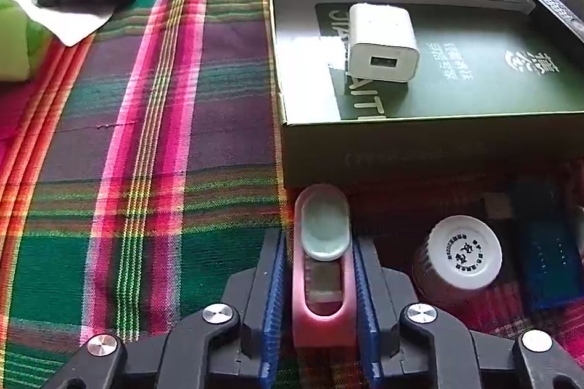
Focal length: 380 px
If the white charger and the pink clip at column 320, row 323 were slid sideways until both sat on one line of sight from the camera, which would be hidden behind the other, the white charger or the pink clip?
the white charger
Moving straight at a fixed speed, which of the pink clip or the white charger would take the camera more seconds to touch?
the white charger
